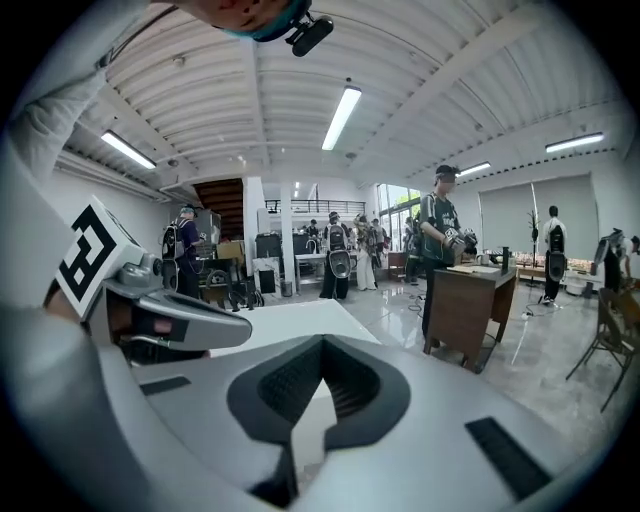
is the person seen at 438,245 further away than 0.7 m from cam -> yep
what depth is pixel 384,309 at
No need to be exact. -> 2.1 m
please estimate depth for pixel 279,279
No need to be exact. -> 2.7 m
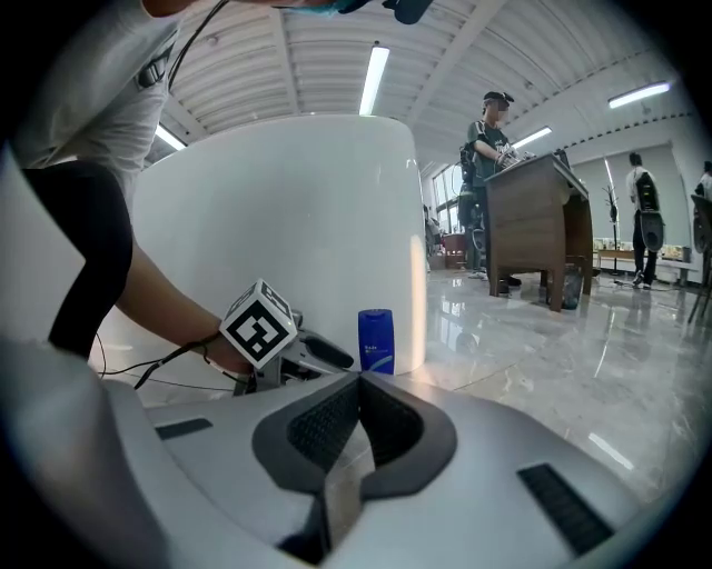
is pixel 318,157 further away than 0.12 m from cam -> yep
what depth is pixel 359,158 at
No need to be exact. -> 0.3 m
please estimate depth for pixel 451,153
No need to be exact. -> 3.2 m
